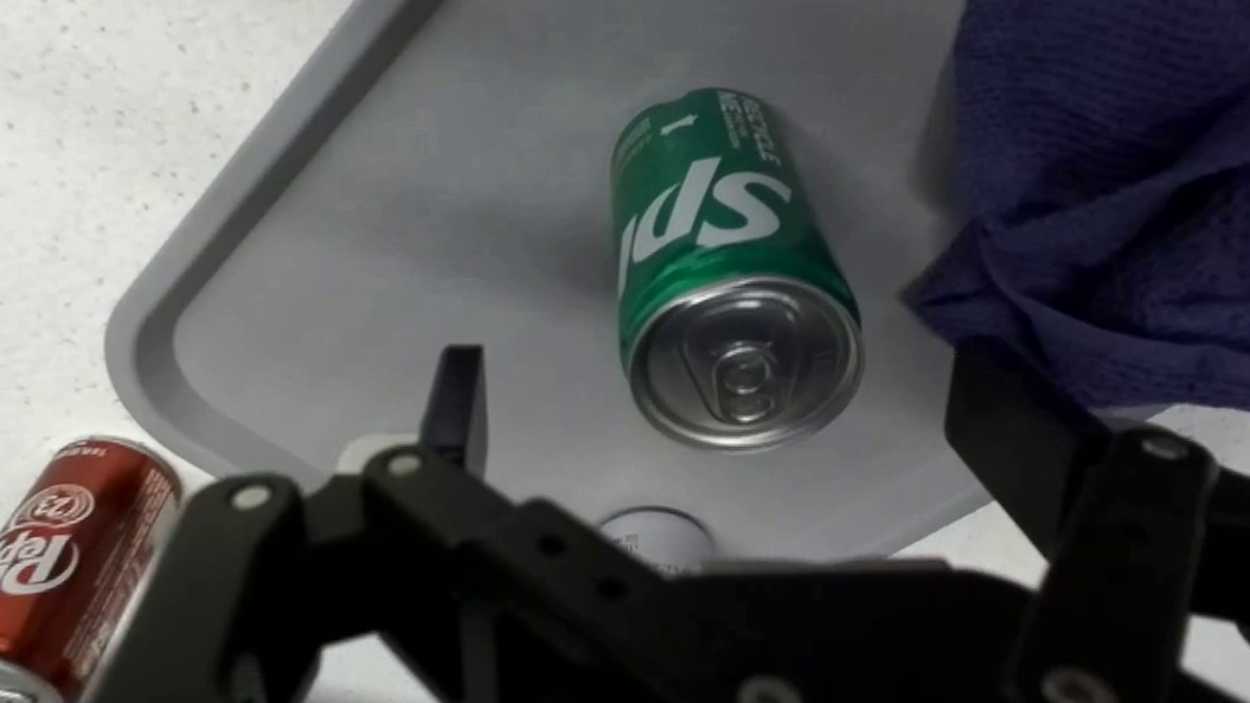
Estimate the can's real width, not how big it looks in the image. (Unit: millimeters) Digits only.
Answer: 51
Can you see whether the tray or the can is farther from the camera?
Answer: tray
